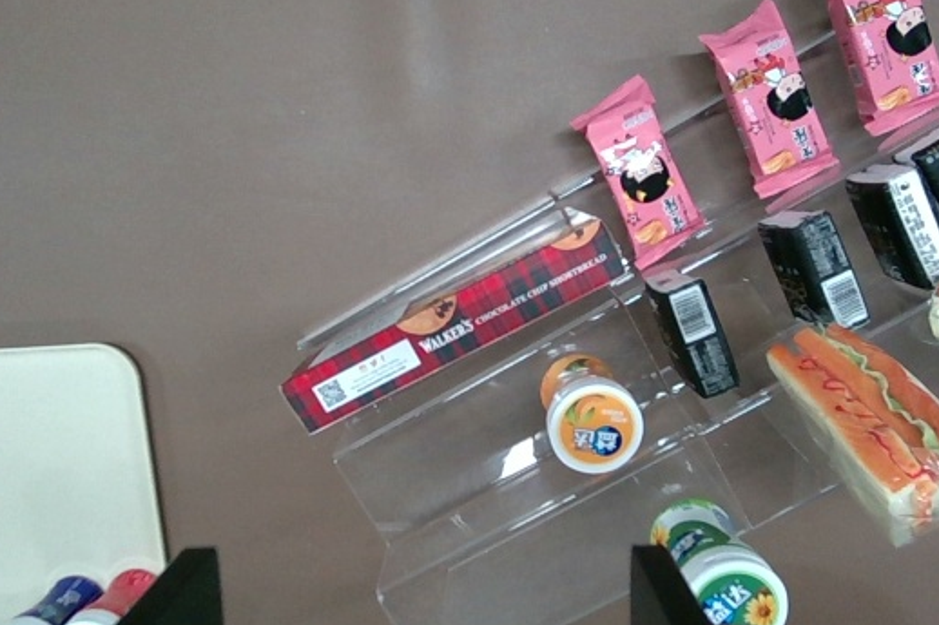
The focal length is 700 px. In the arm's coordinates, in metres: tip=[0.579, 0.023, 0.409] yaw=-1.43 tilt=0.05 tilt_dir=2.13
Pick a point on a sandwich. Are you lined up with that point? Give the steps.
Sandwich: at (905, 455)
Spot straight below the gripper: (483, 324)
Gap right in the picture ≈ 0.206 m
Gap up in the picture ≈ -0.045 m
Picture right, in the arm's axes = (cos(yaw), sin(yaw)) = (cos(-1.43), sin(-1.43)) = (0.140, -0.990)
Picture up, in the arm's axes = (-sin(yaw), cos(yaw)) = (0.990, 0.140)
Move = gap right × picture right + gap up × picture up = 0.206 × (0.140, -0.990) + (-0.045) × (0.990, 0.140) = (-0.016, -0.210) m
Target = tip + move = (0.579, 0.023) + (-0.016, -0.210) = (0.563, -0.187) m
Distance to move = √((-0.016)² + (-0.210)²) = 0.211 m
Lined up (within 0.02 m)? 0.211 ≥ 0.02, so no
